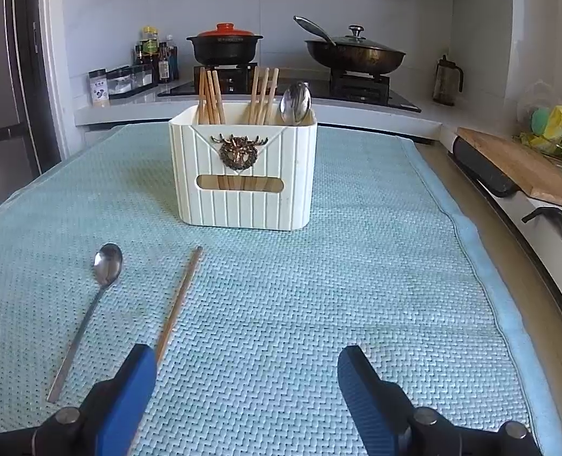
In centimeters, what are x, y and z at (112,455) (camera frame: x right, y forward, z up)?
(-4.1, 6.0, -5.6)

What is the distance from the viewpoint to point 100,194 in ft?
1.490

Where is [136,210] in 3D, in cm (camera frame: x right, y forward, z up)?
(-19.3, 41.7, 2.6)

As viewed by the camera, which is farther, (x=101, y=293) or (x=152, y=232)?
(x=152, y=232)

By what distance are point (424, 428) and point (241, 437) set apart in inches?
5.99

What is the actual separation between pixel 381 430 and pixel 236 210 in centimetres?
32.0

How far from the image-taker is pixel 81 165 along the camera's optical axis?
22.53 inches

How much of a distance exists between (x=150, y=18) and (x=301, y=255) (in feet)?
4.408

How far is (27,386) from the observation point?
182 mm

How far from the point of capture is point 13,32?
2.013 ft

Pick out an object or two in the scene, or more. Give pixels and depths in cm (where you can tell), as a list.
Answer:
- cutting board (528, 169)
- wok (354, 56): 84.9 cm
- red-lidded pot (224, 42): 90.9 cm
- loose metal spoon (89, 307): 26.3 cm
- cream utensil holder (243, 169): 34.7 cm

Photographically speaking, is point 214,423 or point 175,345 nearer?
point 214,423

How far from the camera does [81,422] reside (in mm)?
61

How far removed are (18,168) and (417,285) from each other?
118.9 cm

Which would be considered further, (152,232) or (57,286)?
(152,232)

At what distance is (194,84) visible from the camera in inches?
38.29

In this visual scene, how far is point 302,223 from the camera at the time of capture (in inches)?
15.28

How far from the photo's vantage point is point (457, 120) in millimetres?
822
